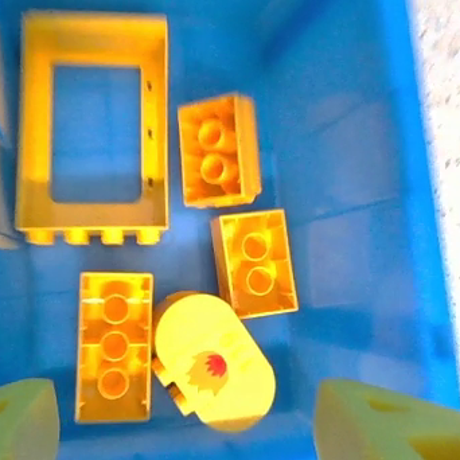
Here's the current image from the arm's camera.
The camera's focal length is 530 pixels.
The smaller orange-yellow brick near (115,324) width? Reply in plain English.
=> Roughly 3.1 centimeters.
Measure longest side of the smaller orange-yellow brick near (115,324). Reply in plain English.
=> It measures roughly 6.3 centimeters.
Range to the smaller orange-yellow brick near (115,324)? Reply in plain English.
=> I'd say 23.2 centimeters.
